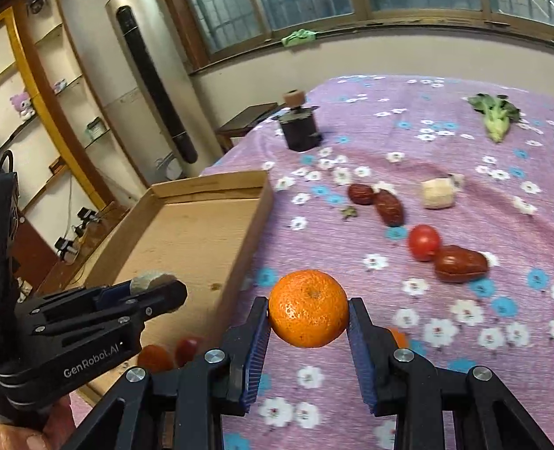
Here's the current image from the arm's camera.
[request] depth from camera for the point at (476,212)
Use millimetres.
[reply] about 209mm
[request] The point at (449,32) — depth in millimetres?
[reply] about 771mm
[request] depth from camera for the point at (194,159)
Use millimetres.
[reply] about 1933mm
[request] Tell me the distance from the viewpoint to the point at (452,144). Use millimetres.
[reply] about 305mm
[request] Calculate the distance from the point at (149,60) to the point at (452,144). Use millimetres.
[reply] about 1841mm
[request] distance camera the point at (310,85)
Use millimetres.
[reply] about 1409mm
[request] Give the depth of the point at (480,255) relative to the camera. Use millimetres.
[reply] about 162mm
